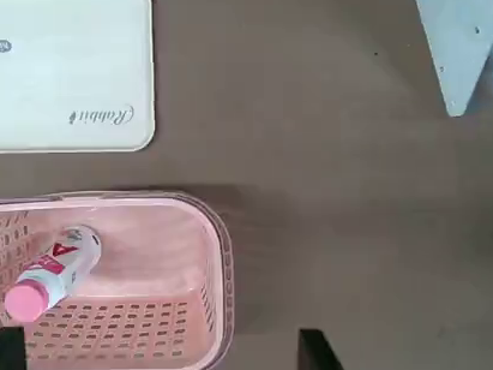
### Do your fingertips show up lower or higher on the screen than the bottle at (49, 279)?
Lower

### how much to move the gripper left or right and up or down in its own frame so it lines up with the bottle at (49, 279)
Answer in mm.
Left: 142 mm, then down: 89 mm

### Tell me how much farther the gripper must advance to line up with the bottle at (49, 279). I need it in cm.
~31.6 cm

